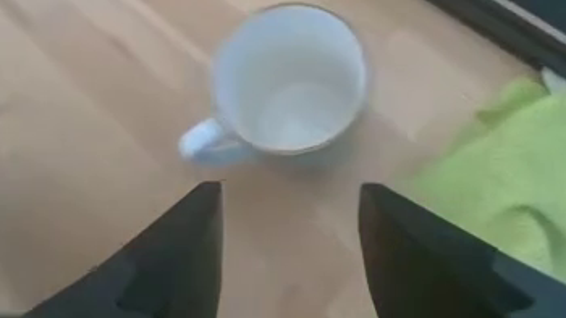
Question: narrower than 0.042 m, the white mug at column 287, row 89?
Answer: no

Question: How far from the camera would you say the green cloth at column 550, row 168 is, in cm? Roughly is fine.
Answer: 33 cm

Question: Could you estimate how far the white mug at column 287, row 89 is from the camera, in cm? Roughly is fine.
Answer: 31 cm

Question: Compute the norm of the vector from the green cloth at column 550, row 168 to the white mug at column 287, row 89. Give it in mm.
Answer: 177 mm

